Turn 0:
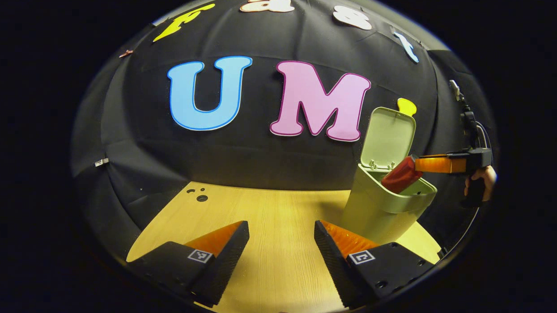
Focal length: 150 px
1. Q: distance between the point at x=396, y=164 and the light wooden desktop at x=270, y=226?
about 0.484 metres
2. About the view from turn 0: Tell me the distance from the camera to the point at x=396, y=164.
about 0.349 metres
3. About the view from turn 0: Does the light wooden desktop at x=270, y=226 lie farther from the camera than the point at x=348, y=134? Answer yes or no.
no
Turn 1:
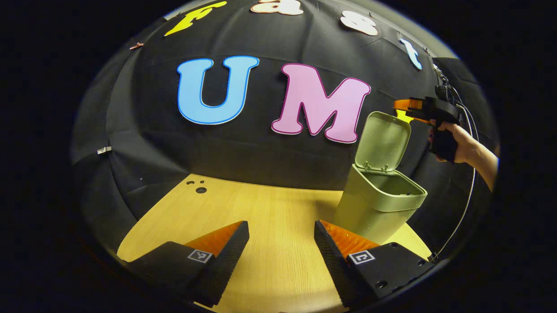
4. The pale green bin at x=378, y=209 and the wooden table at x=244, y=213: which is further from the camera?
the wooden table
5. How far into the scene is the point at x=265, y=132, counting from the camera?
about 0.531 metres
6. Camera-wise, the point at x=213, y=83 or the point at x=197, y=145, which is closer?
the point at x=213, y=83
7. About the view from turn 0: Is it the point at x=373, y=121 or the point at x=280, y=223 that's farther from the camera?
the point at x=280, y=223
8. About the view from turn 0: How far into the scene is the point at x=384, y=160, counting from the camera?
about 0.352 metres
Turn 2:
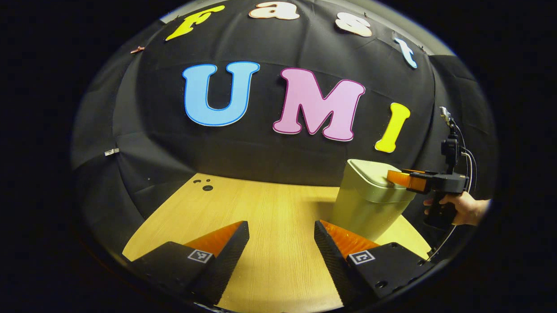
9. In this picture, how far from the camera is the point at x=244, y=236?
about 0.122 metres
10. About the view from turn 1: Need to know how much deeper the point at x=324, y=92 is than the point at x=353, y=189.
about 0.106 metres
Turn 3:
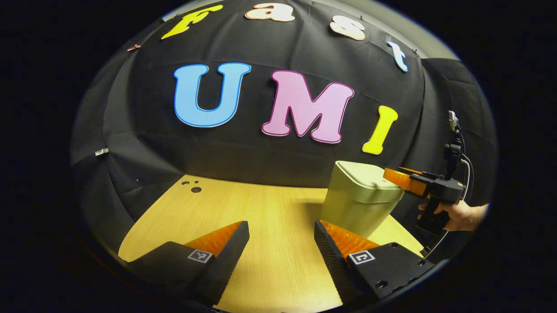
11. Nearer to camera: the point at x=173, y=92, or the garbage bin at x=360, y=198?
the garbage bin at x=360, y=198
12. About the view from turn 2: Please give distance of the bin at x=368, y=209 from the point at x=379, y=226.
about 0.111 metres
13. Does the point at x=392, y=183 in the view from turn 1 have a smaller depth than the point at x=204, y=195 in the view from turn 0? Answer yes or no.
yes
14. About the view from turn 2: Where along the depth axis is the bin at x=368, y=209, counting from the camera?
about 0.273 metres
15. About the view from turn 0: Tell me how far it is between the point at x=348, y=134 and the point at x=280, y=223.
about 0.448 metres
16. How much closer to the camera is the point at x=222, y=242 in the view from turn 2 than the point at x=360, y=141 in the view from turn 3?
0.517 metres
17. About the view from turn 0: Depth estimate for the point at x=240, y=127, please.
about 0.489 metres
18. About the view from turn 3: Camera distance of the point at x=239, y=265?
about 0.265 metres
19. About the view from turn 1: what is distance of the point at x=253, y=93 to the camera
about 0.457 metres
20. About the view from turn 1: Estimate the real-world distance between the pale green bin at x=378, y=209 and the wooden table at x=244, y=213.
about 0.434 metres
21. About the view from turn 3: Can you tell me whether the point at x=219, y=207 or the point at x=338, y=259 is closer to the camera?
the point at x=338, y=259
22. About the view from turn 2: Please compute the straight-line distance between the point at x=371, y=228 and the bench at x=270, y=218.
about 0.346 metres
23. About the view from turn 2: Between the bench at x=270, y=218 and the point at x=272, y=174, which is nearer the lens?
the bench at x=270, y=218
